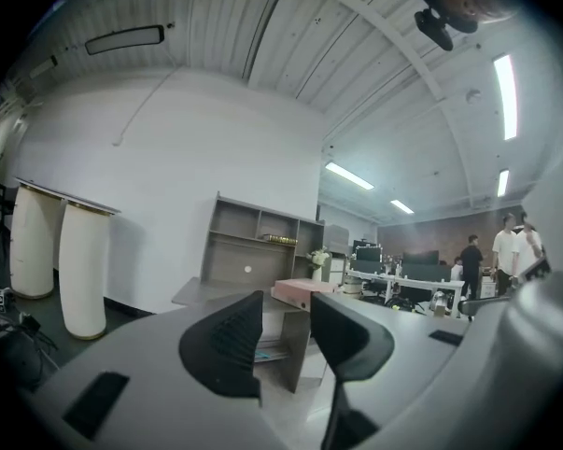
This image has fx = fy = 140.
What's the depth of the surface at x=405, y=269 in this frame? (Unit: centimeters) about 184.1 cm
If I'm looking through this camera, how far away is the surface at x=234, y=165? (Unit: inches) about 42.0 in
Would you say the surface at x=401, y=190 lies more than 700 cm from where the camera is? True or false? false
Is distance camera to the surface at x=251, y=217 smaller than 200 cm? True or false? true
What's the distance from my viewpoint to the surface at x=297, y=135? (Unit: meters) about 1.348 m
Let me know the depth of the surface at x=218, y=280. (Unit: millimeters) about 913 mm
